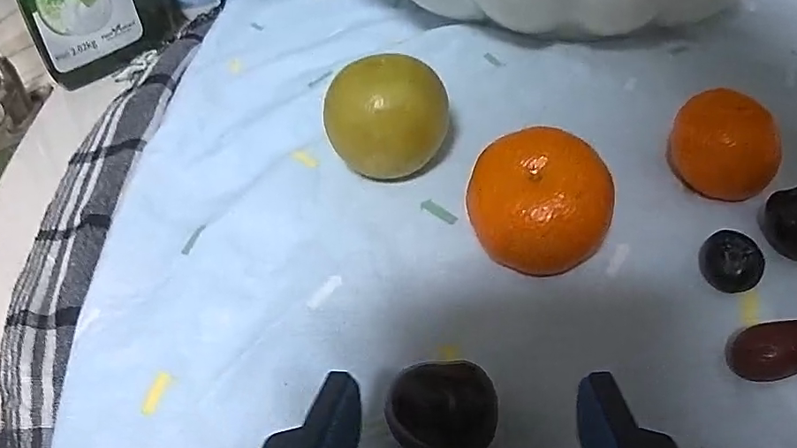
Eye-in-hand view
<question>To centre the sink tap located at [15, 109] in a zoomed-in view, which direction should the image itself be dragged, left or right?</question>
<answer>right</answer>
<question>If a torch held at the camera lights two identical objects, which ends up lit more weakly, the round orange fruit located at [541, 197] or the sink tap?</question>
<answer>the sink tap</answer>
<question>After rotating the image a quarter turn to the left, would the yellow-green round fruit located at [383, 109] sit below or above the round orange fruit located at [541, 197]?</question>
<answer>below</answer>
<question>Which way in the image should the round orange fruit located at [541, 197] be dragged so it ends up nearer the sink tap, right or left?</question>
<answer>left</answer>
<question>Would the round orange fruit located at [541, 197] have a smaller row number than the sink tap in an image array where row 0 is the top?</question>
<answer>no</answer>
